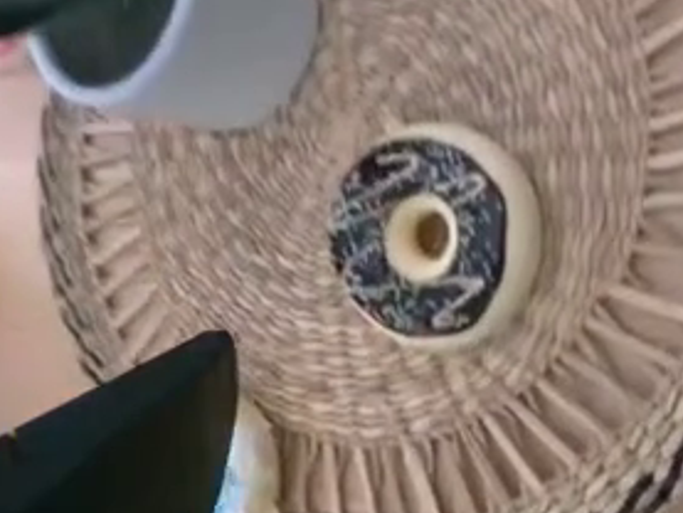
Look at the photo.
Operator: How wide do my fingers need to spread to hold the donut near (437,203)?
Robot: 0.08m
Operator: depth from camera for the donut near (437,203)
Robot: 0.29m
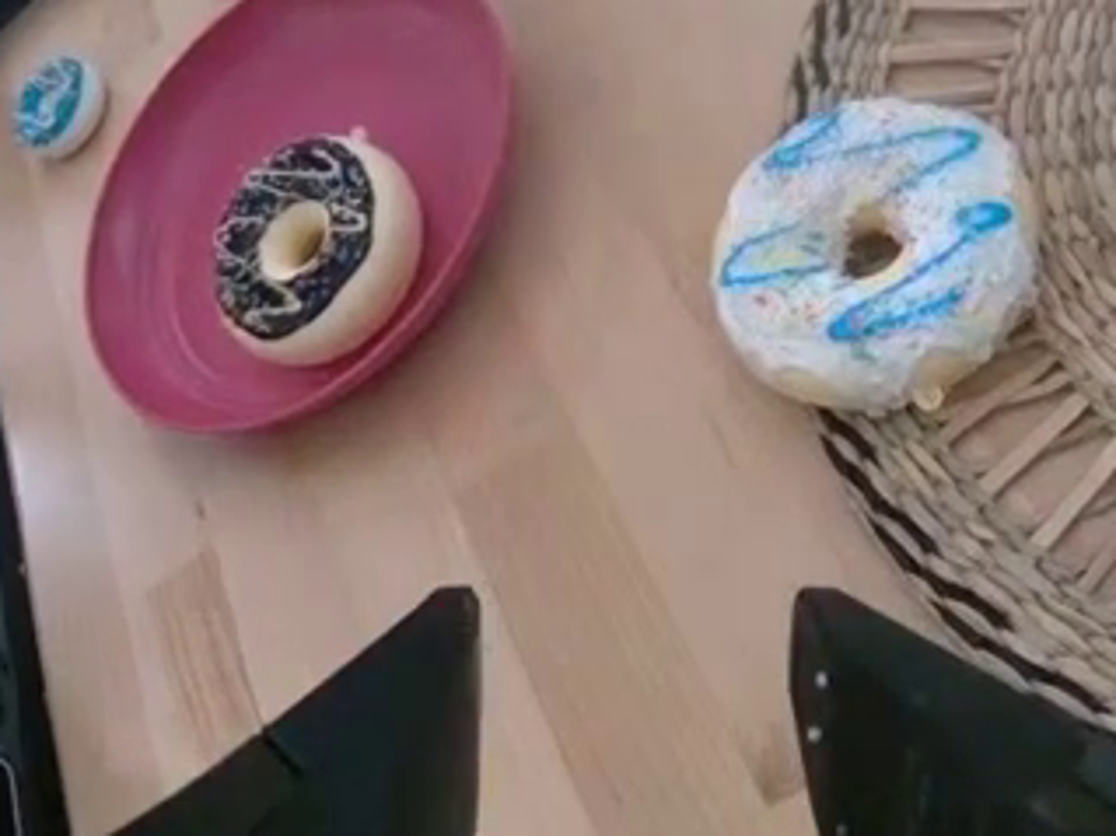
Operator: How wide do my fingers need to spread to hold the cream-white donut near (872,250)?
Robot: 0.08m
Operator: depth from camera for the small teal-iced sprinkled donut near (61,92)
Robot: 0.53m
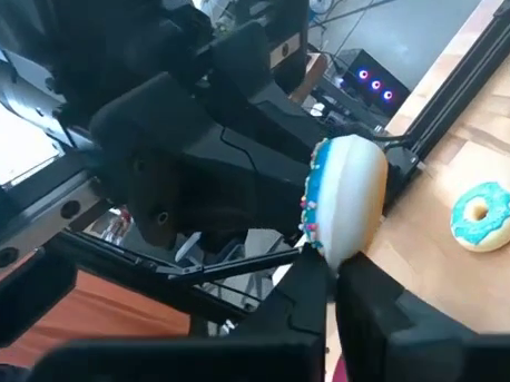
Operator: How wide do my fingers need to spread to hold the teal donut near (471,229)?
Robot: 0.07m
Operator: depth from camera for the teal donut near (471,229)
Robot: 0.41m
